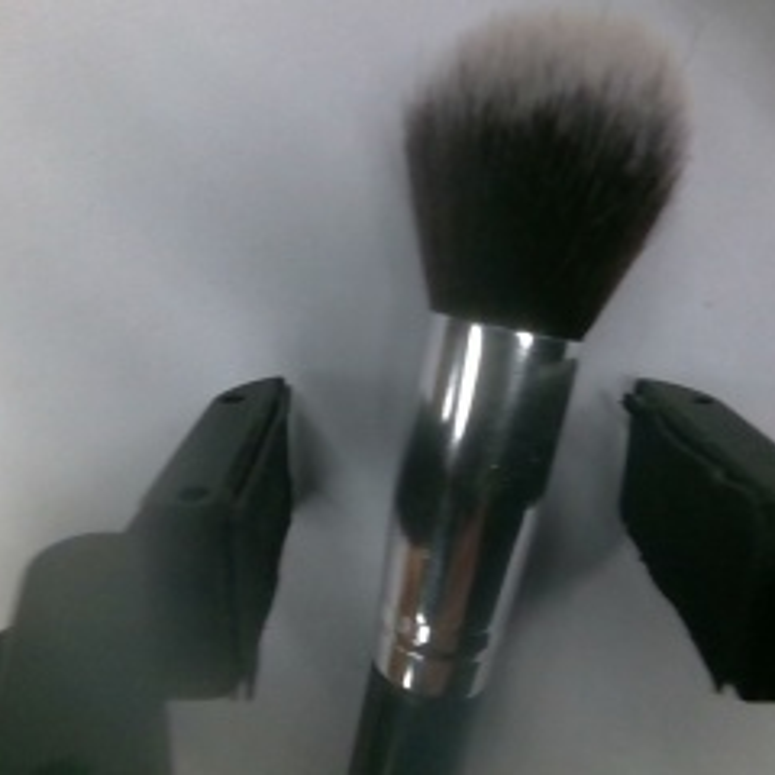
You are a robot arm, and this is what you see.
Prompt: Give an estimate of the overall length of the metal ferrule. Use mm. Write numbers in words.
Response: Fifty-two millimetres.

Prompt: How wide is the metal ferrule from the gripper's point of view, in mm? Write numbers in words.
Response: Eighteen millimetres.

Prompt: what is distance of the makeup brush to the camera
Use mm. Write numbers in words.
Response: Seventy-seven millimetres.

